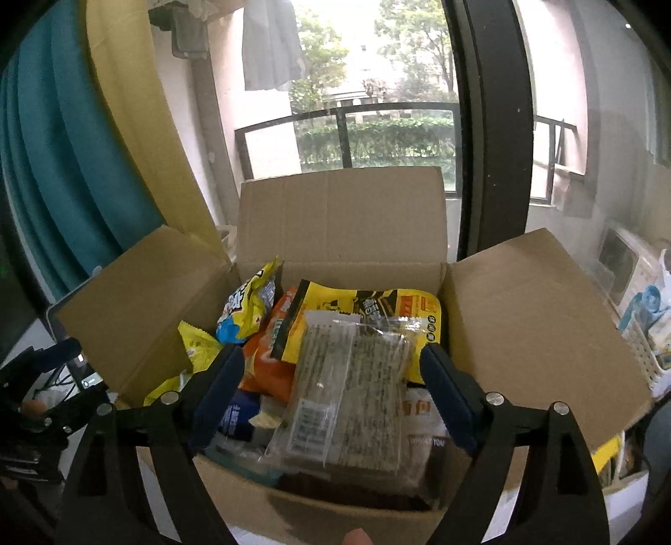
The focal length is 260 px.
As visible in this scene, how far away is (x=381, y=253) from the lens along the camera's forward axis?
0.911 ft

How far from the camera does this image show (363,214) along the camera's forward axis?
0.28 m

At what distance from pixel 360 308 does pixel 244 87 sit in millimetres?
1235

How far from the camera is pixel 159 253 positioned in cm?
26.5

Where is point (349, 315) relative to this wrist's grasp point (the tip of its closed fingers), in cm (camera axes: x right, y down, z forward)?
(1.3, -0.2, 8.2)

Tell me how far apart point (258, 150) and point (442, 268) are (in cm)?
174.9

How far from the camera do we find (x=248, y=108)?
1.44 meters

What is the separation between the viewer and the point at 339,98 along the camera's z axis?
133.5cm

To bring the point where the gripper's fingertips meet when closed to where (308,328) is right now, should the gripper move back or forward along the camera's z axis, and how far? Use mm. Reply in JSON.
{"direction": "forward", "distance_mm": 78}

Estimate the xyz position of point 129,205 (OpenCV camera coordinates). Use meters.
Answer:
(-0.262, -0.088, 0.250)

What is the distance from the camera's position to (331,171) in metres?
0.29

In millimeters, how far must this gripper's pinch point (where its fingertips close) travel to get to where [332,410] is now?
56

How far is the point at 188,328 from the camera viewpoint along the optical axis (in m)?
0.23

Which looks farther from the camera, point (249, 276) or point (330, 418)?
point (249, 276)

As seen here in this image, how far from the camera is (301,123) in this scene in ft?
4.85

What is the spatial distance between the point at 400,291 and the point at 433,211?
9.5 centimetres

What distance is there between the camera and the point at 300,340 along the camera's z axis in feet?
0.72

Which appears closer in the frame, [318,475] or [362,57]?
[318,475]

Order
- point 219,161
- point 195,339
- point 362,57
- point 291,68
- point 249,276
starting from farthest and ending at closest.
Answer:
1. point 219,161
2. point 362,57
3. point 291,68
4. point 249,276
5. point 195,339

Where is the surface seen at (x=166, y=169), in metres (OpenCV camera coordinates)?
(-0.193, -0.122, 0.238)

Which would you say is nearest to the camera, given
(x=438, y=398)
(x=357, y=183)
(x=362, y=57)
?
(x=438, y=398)

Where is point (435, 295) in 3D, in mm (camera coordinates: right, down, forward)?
(117, 25, 277)

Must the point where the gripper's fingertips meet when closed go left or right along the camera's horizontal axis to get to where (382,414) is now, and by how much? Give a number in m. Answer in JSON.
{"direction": "right", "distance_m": 0.031}

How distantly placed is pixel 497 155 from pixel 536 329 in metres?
0.17

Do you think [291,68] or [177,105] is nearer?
[291,68]

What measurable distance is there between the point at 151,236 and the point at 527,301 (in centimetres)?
40.2

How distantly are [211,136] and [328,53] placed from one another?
3.100 ft
